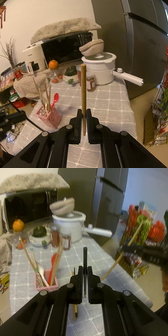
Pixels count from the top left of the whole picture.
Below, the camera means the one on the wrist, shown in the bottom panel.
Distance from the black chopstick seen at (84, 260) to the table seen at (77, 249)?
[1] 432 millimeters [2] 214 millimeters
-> 1
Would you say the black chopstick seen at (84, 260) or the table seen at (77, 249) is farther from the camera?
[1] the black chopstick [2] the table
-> 2
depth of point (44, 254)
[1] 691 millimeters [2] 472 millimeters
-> 2
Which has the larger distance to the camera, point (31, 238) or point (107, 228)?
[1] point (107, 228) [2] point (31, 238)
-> 1
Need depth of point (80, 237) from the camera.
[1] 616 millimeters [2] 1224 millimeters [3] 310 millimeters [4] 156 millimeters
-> 1
